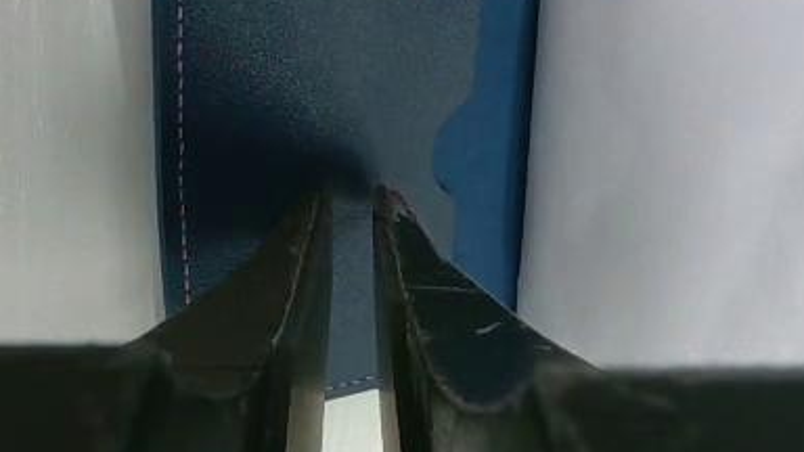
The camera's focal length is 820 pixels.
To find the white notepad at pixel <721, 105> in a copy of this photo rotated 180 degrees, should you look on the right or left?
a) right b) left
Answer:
b
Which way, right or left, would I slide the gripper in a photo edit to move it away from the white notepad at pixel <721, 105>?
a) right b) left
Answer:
b
